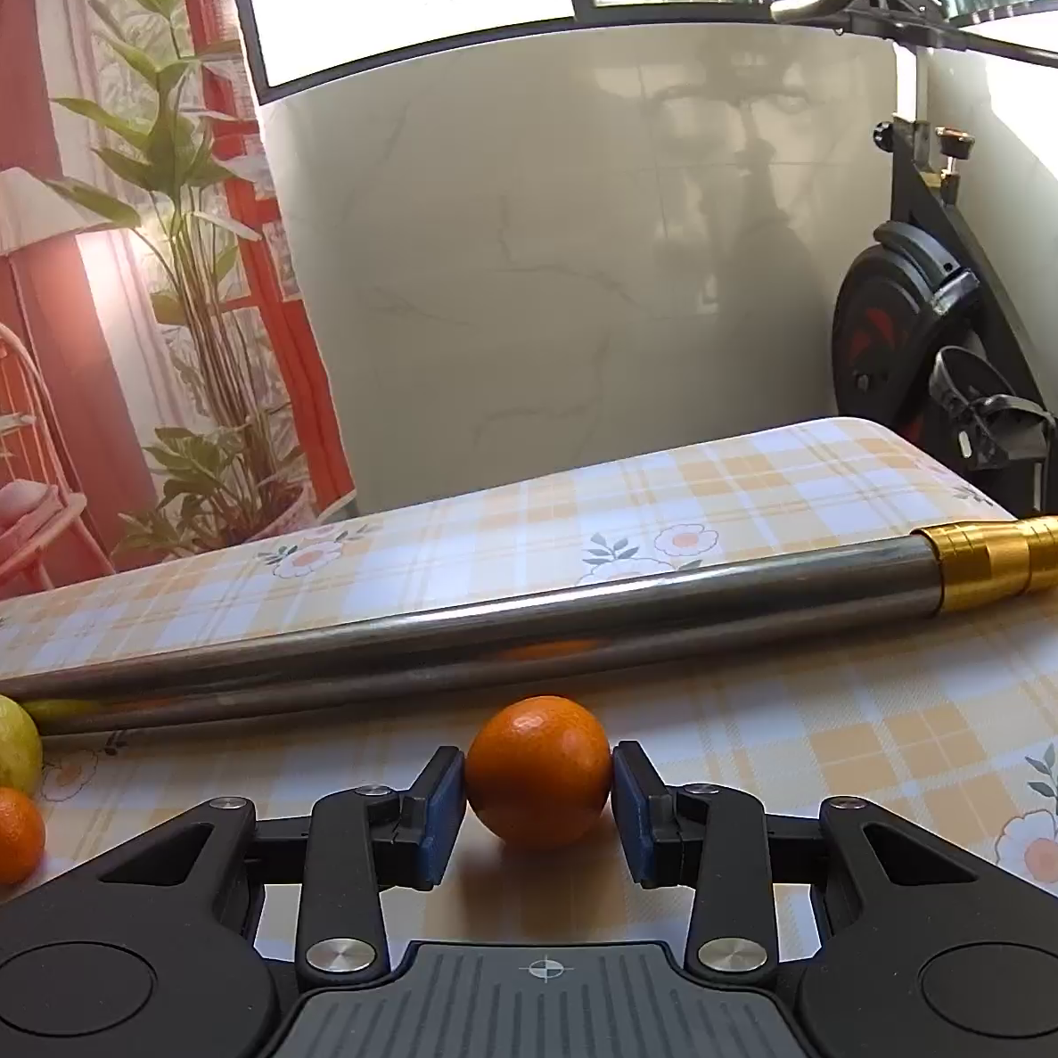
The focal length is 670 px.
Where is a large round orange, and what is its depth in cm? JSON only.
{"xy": [536, 767], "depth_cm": 12.6}
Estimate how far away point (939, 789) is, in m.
0.145
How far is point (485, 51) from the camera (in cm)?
89.8
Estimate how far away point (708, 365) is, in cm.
124.0
